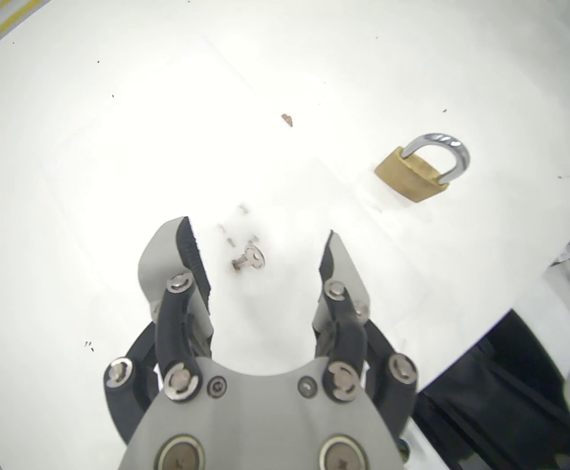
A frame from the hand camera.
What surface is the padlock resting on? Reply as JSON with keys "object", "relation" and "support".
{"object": "padlock", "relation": "on", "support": "white tabletop"}

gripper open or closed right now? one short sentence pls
The gripper is open.

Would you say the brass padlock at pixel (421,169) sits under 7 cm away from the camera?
No.

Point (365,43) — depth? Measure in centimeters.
Maybe 19.9 cm.

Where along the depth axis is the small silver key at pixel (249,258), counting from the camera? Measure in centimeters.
Somewhere near 17.3 cm.

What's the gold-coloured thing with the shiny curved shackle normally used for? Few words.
Locking things shut

